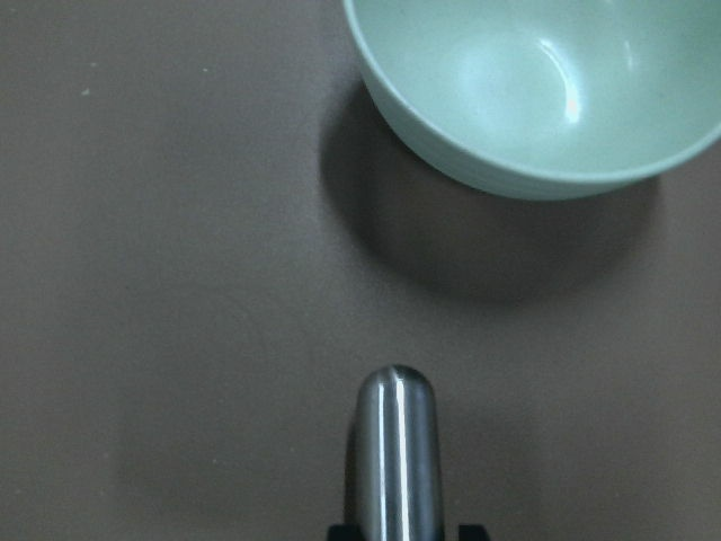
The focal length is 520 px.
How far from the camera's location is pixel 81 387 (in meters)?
0.176

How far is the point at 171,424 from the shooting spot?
174mm

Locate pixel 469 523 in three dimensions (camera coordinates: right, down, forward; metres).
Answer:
(0.035, 0.084, 0.171)

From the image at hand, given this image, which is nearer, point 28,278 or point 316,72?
point 28,278

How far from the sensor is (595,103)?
20.8 centimetres

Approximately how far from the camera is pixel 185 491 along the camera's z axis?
16.9cm

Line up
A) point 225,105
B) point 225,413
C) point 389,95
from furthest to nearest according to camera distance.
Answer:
point 225,105 > point 225,413 > point 389,95

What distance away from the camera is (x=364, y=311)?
188 mm

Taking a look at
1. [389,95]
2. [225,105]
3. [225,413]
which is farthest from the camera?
[225,105]

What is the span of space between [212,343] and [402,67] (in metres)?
0.128

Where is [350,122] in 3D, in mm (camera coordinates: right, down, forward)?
(-4, -59, 208)

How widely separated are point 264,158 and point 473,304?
0.097 metres

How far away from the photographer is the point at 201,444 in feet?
0.567

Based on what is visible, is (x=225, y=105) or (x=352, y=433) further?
(x=225, y=105)

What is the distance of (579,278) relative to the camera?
0.645ft

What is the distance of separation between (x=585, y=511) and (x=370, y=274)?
0.108 meters

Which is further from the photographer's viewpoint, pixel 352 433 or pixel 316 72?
pixel 316 72

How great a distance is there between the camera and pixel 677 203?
208mm

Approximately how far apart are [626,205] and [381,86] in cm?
11.7

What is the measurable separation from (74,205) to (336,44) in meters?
0.121

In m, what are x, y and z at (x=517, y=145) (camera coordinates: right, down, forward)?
(0.061, -0.048, 0.206)

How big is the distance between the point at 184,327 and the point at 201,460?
4.5 cm

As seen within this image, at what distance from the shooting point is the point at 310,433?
176 mm
